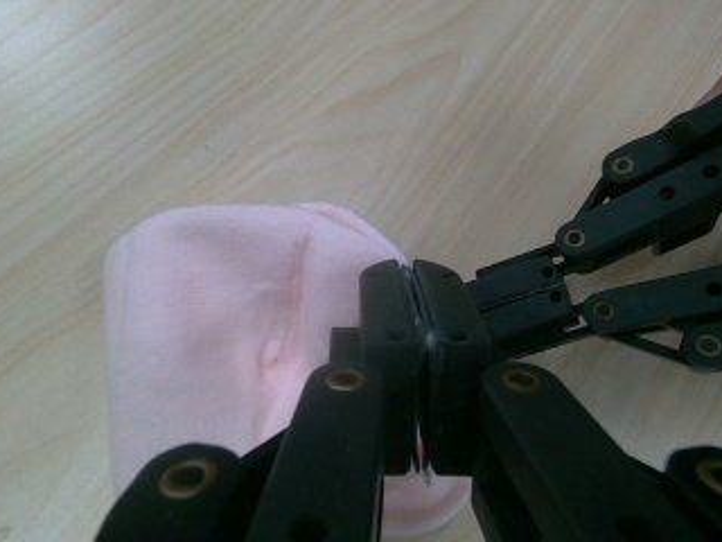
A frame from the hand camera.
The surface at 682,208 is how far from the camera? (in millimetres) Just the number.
120
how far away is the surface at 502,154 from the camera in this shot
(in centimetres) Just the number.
19.6
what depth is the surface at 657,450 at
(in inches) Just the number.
6.3
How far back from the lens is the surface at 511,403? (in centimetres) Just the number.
6.7
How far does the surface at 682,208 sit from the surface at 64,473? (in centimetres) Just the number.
17.6
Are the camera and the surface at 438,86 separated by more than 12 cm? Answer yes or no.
Yes
